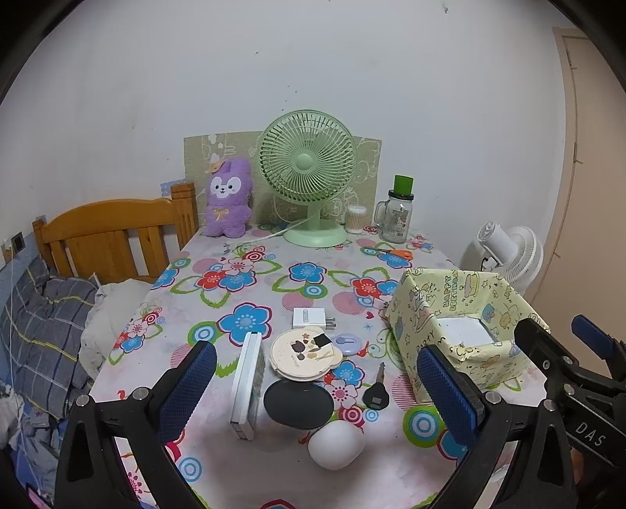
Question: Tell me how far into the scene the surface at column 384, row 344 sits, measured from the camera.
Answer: roughly 32.7 cm

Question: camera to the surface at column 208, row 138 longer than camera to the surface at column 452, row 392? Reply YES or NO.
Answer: YES

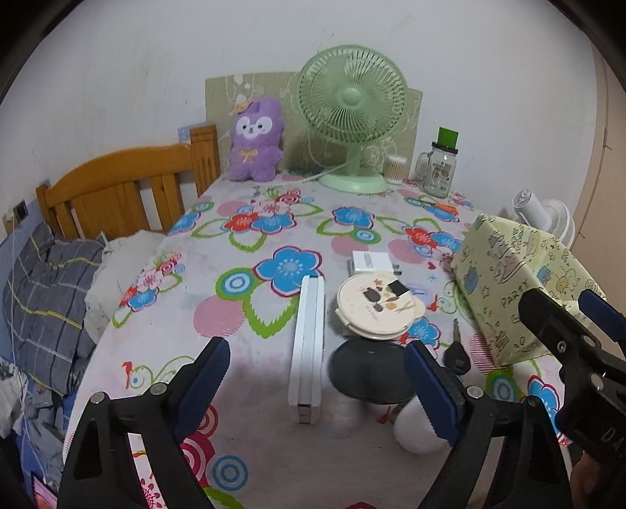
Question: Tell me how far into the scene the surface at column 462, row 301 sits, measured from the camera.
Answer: roughly 26.3 cm

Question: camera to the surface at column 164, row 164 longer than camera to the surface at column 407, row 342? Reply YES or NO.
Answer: YES

